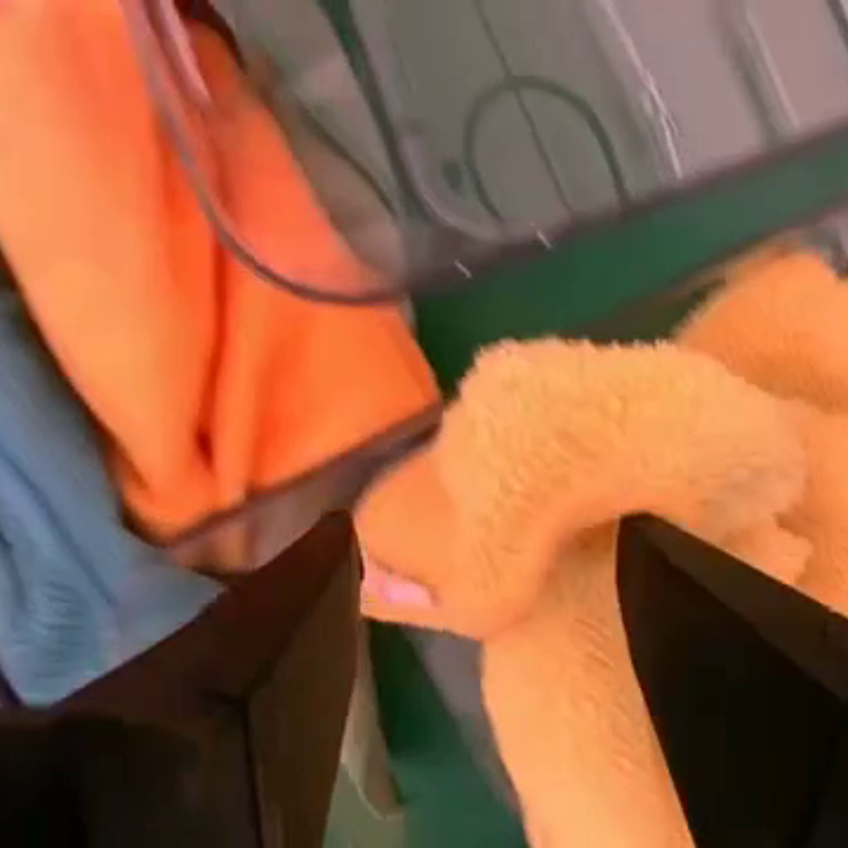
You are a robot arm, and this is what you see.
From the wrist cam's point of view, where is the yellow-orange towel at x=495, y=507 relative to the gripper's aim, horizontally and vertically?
That's 0.1cm left and 0.7cm up.
